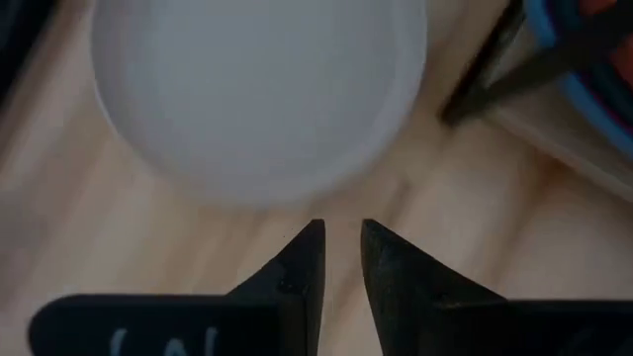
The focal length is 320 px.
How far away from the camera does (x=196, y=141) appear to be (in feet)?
0.607

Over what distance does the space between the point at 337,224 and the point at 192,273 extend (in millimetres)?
91

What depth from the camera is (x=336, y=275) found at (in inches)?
7.28

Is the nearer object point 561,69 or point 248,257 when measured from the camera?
point 561,69

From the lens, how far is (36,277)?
0.638 ft

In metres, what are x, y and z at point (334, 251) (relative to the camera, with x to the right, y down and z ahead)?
(0.009, 0.041, 0.185)

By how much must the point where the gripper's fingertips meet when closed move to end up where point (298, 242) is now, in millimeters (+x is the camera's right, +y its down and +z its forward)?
(-16, -3, -24)

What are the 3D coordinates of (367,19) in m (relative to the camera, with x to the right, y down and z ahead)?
(0.027, -0.091, 0.179)

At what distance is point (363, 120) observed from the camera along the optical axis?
17.7 cm

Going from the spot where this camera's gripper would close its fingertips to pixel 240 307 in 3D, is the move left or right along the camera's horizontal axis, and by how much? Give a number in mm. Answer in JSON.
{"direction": "left", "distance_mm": 19}

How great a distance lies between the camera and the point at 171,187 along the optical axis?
191 millimetres

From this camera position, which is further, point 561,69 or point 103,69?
point 103,69

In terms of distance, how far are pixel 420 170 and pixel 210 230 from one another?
0.419ft

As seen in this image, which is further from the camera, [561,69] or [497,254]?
[497,254]

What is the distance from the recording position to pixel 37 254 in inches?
7.66

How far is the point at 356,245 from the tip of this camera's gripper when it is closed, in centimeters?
7.8

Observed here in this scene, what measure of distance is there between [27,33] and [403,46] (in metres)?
0.223

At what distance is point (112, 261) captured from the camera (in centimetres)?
19.2

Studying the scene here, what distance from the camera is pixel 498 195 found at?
0.592 feet

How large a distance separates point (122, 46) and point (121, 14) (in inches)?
0.69

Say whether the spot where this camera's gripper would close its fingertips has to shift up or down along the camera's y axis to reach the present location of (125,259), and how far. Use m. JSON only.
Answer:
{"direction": "down", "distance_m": 0.028}

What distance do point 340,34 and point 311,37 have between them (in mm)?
17

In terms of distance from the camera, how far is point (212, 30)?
0.185 metres

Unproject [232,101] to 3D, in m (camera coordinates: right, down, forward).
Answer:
(-0.050, -0.046, 0.185)

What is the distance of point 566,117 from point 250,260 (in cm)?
17.8
